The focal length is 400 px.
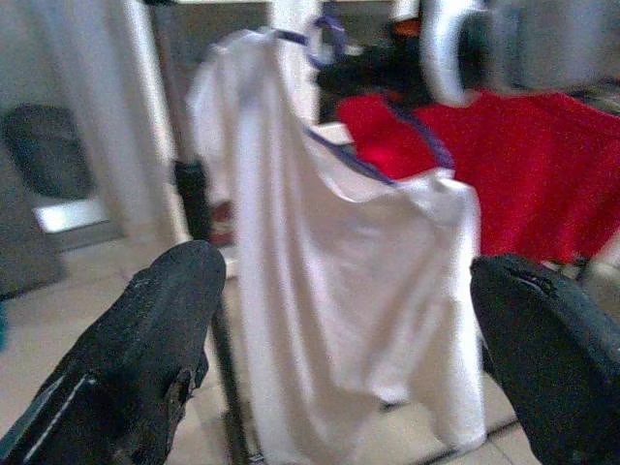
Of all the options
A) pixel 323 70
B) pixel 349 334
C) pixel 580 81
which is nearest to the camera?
pixel 580 81

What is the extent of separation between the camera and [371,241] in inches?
14.56

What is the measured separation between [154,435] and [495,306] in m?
0.072

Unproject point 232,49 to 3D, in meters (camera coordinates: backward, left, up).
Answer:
(-0.361, 0.076, 0.168)

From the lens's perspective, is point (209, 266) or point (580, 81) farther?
point (580, 81)

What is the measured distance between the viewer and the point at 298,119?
0.359 metres

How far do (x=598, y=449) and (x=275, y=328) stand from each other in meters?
0.424

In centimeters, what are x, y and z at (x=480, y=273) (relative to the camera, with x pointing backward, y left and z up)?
(-9.1, -3.8, -0.9)

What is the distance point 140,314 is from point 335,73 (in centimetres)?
27.5

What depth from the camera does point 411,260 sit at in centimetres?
35.7

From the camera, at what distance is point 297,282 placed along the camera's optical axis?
431mm

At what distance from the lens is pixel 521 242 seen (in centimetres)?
59.4

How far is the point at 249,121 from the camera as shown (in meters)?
0.378

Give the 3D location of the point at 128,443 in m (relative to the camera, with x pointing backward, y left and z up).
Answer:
(-0.062, 0.029, -0.033)

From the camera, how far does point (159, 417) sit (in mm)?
67

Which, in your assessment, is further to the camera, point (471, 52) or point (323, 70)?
point (323, 70)

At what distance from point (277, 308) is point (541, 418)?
39.6 centimetres

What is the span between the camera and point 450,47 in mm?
228

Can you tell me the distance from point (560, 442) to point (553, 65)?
193 millimetres

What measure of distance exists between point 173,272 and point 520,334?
69mm

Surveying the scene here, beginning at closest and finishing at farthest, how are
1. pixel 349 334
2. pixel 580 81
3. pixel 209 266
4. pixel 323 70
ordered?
pixel 209 266 < pixel 580 81 < pixel 323 70 < pixel 349 334

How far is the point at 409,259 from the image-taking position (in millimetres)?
358

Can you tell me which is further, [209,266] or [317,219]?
[317,219]
